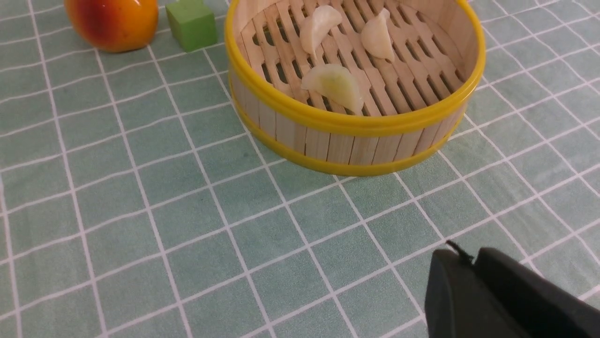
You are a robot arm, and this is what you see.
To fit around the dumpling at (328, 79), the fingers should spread 2.7 centimeters.
